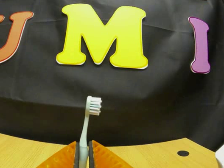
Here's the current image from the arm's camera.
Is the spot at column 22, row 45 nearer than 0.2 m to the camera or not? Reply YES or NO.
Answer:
NO
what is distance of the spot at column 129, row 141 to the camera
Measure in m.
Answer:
Seen from the camera, the spot at column 129, row 141 lies at a depth of 0.489 m.
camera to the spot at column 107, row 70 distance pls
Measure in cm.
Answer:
From the viewpoint of this photo, the spot at column 107, row 70 is 47.2 cm away.
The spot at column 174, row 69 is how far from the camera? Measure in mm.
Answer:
The spot at column 174, row 69 lies at roughly 516 mm from the camera.
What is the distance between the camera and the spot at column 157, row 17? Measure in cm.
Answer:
The spot at column 157, row 17 is at a depth of 52.5 cm.
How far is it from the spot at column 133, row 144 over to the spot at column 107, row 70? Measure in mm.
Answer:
The Euclidean distance from the spot at column 133, row 144 to the spot at column 107, row 70 measures 342 mm.
